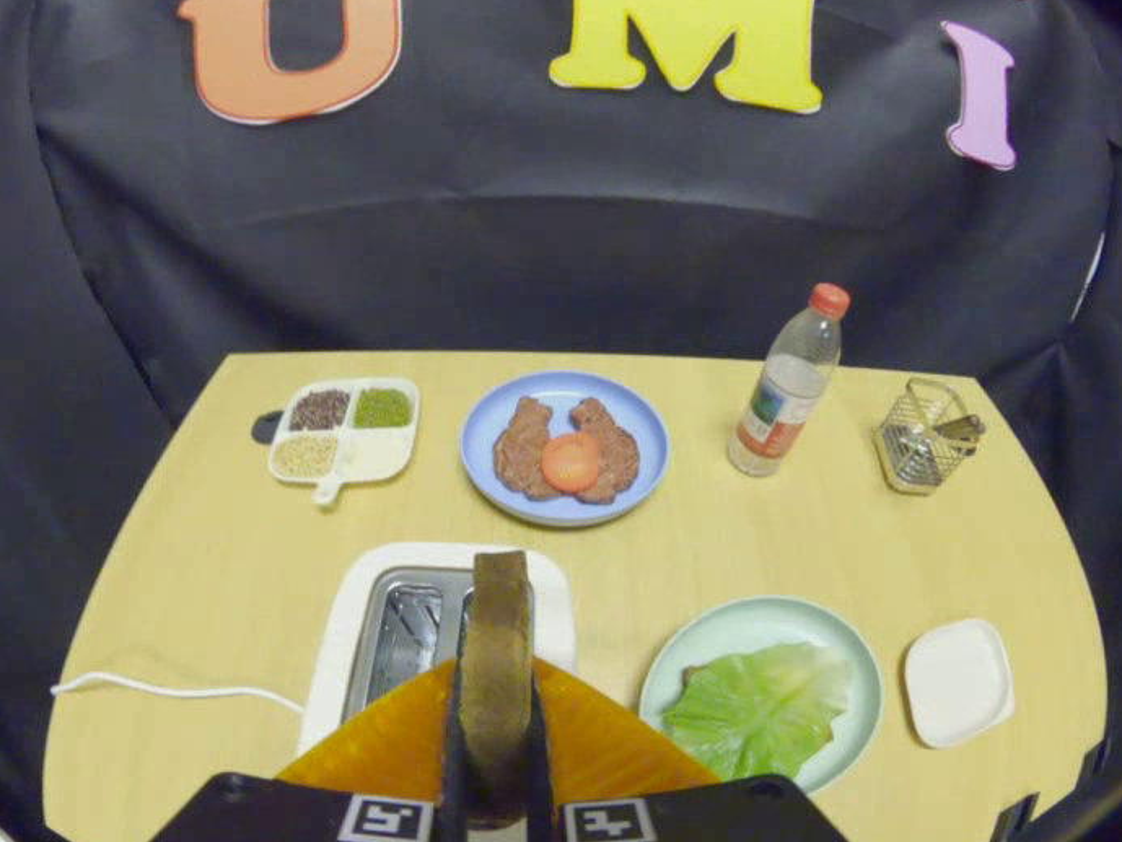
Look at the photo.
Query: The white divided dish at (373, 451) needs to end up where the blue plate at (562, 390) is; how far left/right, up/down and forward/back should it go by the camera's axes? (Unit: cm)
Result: 19.5 right, 7.7 up, 6.3 forward
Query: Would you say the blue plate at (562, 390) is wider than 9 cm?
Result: Yes
